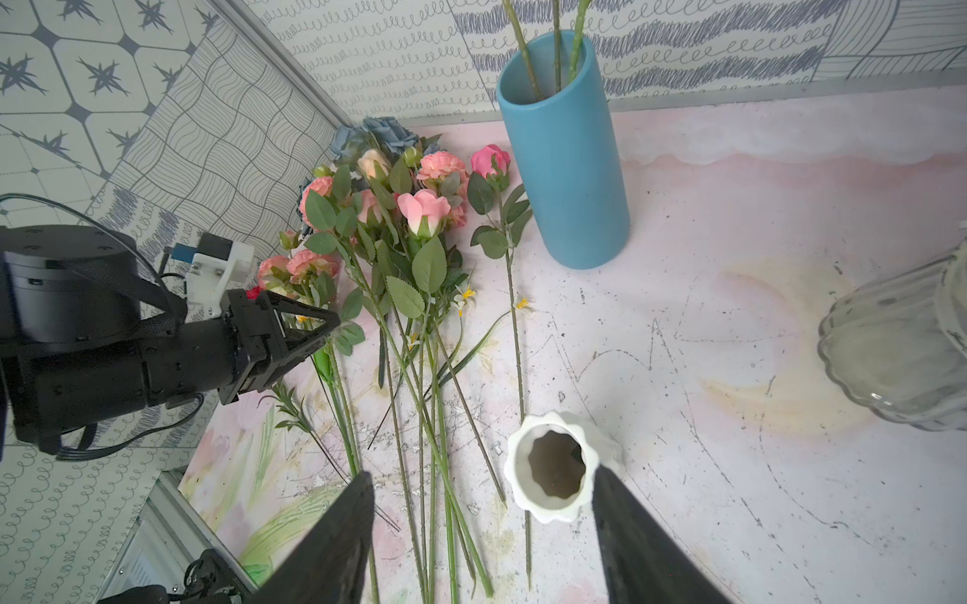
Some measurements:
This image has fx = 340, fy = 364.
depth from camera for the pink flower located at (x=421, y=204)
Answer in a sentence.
The pink flower located at (x=421, y=204) has a depth from the camera of 0.416 m.
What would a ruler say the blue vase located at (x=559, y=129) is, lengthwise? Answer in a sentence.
The longest side of the blue vase located at (x=559, y=129) is approximately 0.213 m.
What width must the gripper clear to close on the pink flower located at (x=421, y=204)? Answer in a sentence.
Side to side, the width of the pink flower located at (x=421, y=204) is about 0.055 m.
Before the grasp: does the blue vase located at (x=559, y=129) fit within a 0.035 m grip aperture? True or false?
false
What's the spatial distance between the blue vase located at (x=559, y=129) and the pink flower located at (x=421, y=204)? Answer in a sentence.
The blue vase located at (x=559, y=129) and the pink flower located at (x=421, y=204) sit about 0.218 m from each other.
